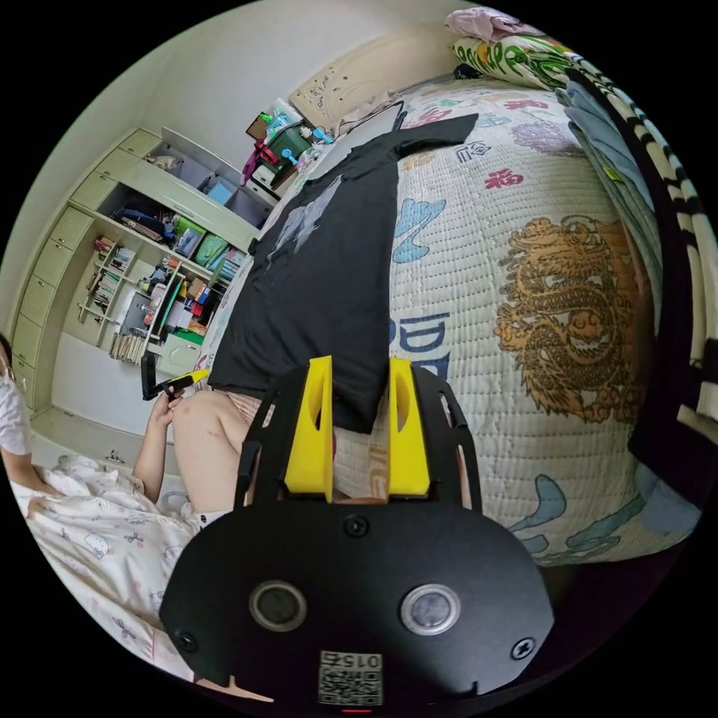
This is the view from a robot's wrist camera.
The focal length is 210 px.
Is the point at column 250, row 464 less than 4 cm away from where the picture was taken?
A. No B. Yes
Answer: A
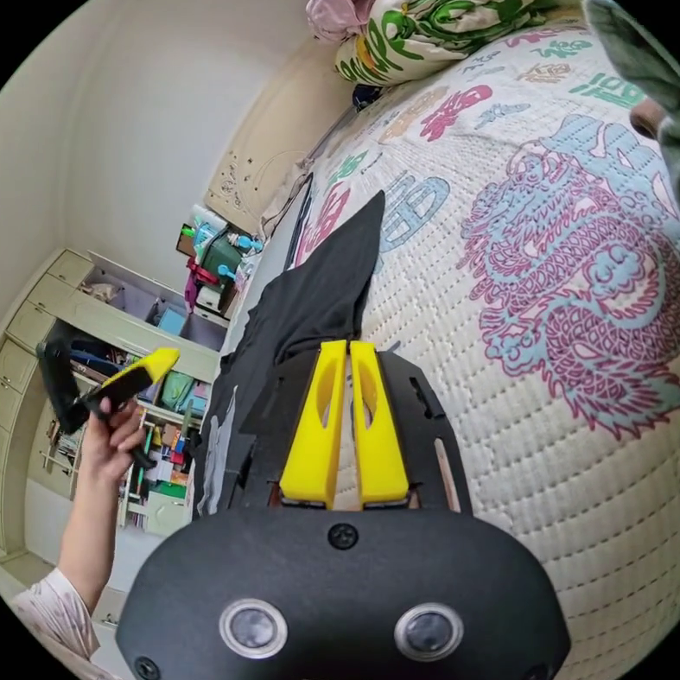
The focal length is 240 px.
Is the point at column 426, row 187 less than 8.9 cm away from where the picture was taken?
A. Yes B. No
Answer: B
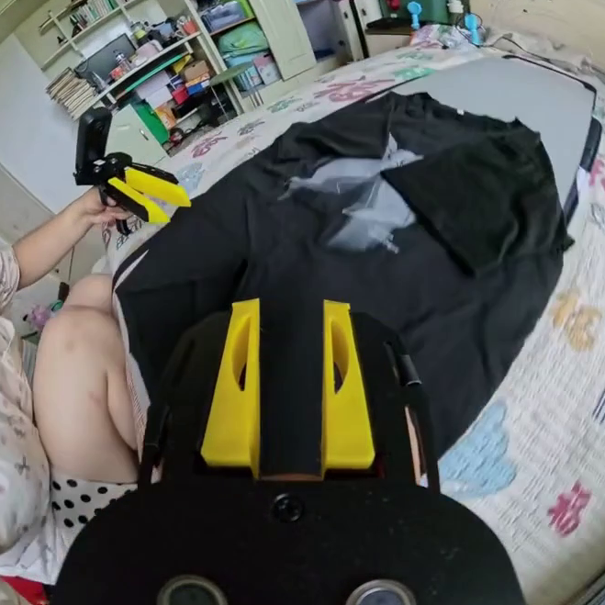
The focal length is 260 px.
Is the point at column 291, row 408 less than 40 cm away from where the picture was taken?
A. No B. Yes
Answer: B
